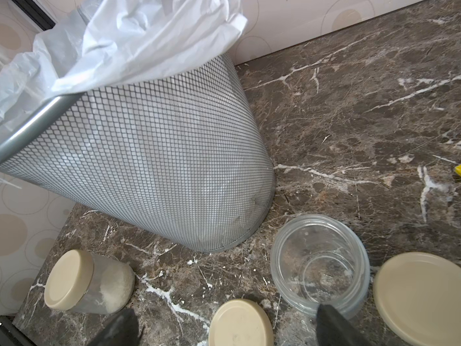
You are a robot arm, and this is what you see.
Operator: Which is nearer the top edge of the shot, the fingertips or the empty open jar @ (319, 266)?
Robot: the empty open jar @ (319, 266)
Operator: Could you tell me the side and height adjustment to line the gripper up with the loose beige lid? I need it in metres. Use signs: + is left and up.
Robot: (-0.015, -0.180)
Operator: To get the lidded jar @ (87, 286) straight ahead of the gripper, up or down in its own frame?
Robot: down
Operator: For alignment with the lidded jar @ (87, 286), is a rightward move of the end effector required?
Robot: no
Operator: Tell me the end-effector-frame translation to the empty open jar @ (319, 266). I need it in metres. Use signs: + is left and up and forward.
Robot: (-0.114, -0.113, 0.148)
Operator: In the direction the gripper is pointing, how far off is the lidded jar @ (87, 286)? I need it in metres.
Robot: 0.172
